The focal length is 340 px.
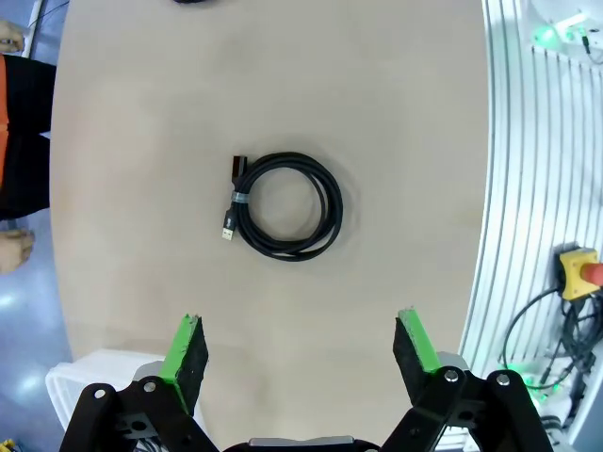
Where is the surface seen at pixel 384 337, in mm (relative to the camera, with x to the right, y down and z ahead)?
(106, 131, 405)

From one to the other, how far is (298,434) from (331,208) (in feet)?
1.109

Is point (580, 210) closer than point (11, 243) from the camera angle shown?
Yes

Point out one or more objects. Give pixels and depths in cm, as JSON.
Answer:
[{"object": "bin", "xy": [80, 378], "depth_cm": 33.2}]

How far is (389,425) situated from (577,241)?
0.477m

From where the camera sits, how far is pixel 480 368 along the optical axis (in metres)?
0.554

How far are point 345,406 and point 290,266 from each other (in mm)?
216

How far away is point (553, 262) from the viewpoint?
1.661 feet

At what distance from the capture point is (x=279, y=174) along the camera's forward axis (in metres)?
0.381

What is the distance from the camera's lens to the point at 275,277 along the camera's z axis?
0.404 m

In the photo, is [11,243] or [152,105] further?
[11,243]

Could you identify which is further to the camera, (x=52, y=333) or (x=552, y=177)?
(x=52, y=333)

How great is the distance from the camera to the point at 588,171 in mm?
467

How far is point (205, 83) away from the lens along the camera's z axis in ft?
1.211

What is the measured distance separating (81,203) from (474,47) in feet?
1.820

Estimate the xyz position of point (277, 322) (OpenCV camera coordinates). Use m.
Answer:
(-0.028, 0.111, 0.415)

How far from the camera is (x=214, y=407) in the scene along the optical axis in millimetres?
453

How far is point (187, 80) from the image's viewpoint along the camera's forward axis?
0.371 m
